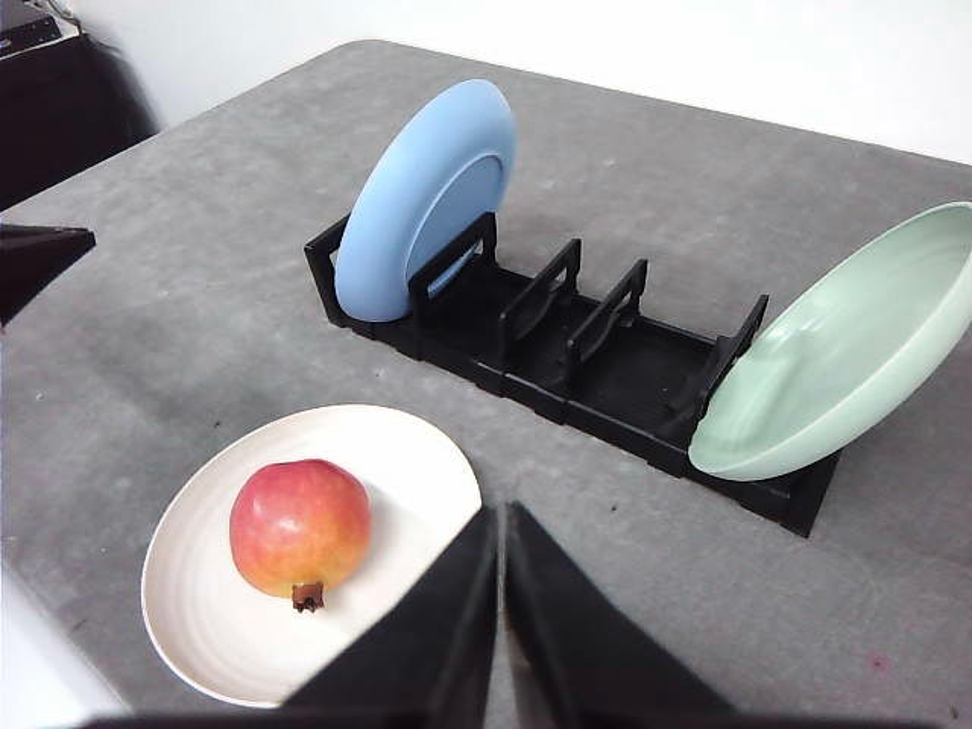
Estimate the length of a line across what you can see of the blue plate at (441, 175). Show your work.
Real size ≈ 18.0 cm
Edges: (339, 296), (506, 103)
Apparent size = √((506 − 339)² + (296 − 103)²) = 255 px
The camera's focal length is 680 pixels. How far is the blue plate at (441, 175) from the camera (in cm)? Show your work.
Depth = focal length × real size / apparent size = 680 × 18.0 / 255 = 48.0 cm
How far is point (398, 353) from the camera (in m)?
0.555
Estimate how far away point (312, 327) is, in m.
0.585
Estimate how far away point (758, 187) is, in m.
0.674
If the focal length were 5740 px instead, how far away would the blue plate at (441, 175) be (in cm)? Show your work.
Depth = focal length × real size / apparent size = 5740 × 18.0 / 255 = 405.2 cm
